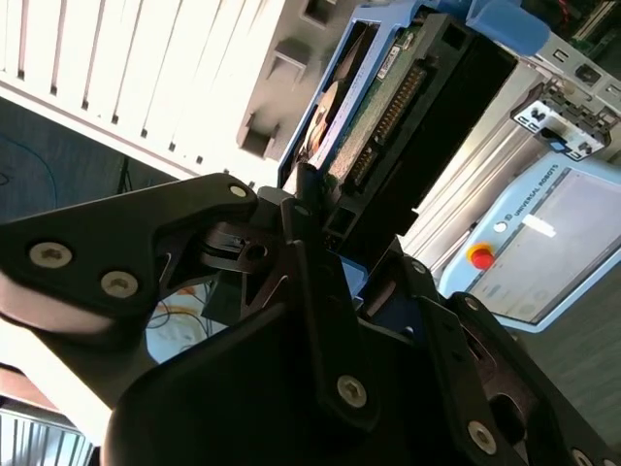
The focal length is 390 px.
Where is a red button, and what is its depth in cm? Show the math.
Location: (477, 257)
Opposite edges: (472, 245), (491, 265)
Span in pixels = sqrt((491 - 472)^2 + (265 - 245)^2) = 28 px
Physical span ≈ 3.7 cm
Depth = focal length * physical span / span in pixels = 390 * 3.7 / 28 = 51.5 cm
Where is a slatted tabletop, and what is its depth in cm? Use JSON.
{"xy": [147, 78], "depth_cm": 47.7}
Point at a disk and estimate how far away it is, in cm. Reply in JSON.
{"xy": [374, 117], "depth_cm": 11.9}
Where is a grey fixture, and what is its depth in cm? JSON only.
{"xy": [290, 58], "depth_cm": 40.7}
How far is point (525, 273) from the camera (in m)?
0.576
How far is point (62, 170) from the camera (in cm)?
152.9
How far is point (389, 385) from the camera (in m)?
0.080
